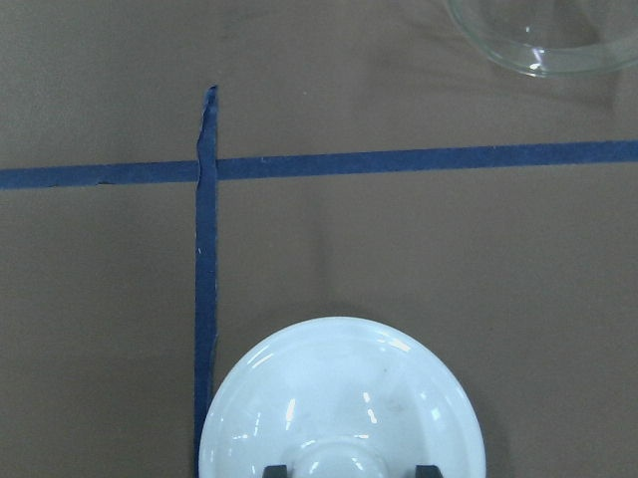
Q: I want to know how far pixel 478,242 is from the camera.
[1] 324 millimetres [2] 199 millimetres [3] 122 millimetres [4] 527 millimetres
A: 2
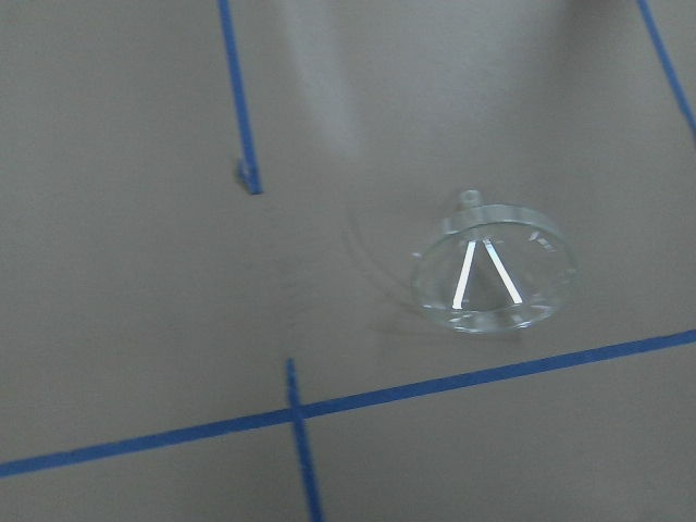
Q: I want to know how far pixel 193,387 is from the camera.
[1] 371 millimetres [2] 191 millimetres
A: 1
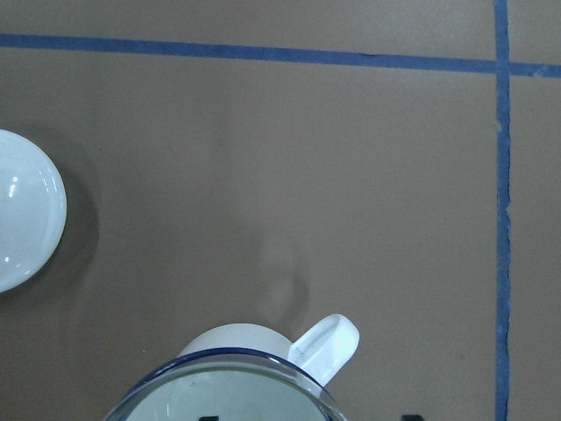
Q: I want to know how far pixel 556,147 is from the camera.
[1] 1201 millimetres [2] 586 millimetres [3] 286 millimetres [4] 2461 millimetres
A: 3
